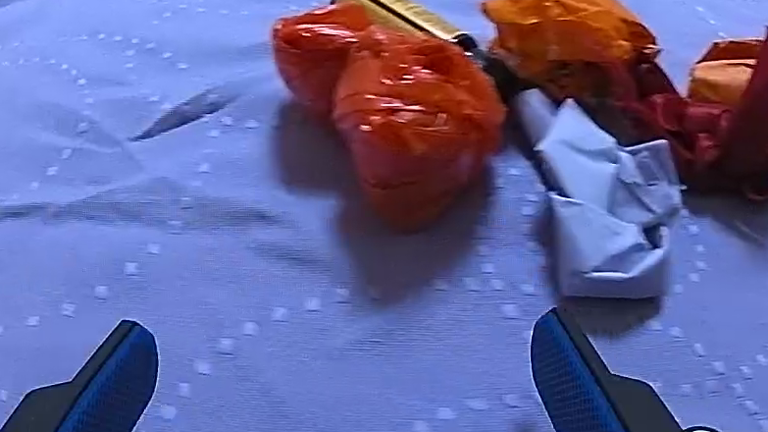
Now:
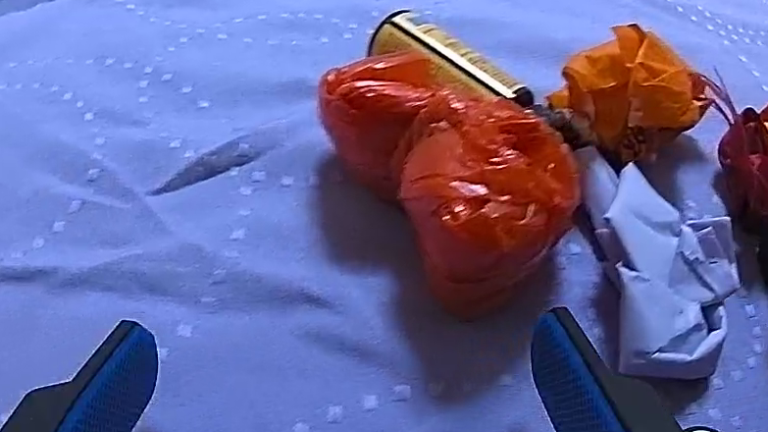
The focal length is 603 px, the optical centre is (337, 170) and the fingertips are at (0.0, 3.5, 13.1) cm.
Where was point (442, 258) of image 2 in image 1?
[367, 167]
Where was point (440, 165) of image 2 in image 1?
[361, 85]
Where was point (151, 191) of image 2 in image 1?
[132, 138]
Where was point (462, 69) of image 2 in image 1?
[404, 18]
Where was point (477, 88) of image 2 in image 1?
[413, 31]
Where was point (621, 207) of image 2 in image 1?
[554, 140]
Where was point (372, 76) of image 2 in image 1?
[311, 20]
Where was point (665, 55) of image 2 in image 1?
out of view
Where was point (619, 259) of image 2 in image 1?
[553, 187]
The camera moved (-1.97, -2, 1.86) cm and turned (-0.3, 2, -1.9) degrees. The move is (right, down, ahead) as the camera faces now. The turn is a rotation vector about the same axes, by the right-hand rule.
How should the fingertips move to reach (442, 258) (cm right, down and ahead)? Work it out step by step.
Match in image 1: (367, 167)
Lens distortion: small
Without the rotation = (367, 167) rotated by (0.3, -2, 1.9) degrees = (346, 164)
Shift in x = 346 - 442 = -96 px
Pixels from centre = 346 - 337 = 9 px
Depth = (focal length · move right - pixels from centre · move ahead) / shift = (603 · (-1.97) - 9 · 1.86) / (-96) = (-1187.91 - 16.74) / (-96) = -1204.65 / (-96) = 12.5 cm
Right of the camera = (x - centre x) · depth / focal length = (442 - 337) · 12.5 / 603 = 2.2 cm
Down from the camera = (y - centre y) · depth / focal length = (258 - 170) · 12.5 / 603 = 1.8 cm
Offset = (right, down, depth) - fingertips = (2.2, 1.8, 12.5) - (0.0, 3.5, 13.1) = (2.2, -1.7, -0.6) cm
Would closing now pinch that exact spot? maybe
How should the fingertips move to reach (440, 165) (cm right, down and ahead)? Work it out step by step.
Match in image 1: (361, 85)
Lens distortion: small
Without the rotation = (361, 85) rotated by (0.3, -2, 1.9) degrees = (343, 82)
Shift in x = 343 - 440 = -97 px
Pixels from centre = 343 - 337 = 6 px
Depth = (focal length · move right - pixels from centre · move ahead) / shift = (603 · (-1.97) - 6 · 1.86) / (-97) = (-1187.91 - 11.16) / (-97) = -1199.07 / (-97) = 12.4 cm
Right of the camera = (x - centre x) · depth / focal length = (440 - 337) · 12.4 / 603 = 2.1 cm
Down from the camera = (y - centre y) · depth / focal length = (165 - 170) · 12.4 / 603 = -0.1 cm
Offset = (right, down, depth) - fingertips = (2.1, -0.1, 12.4) - (0.0, 3.5, 13.1) = (2.1, -3.6, -0.7) cm
Would closing now pinch that exact spot? no
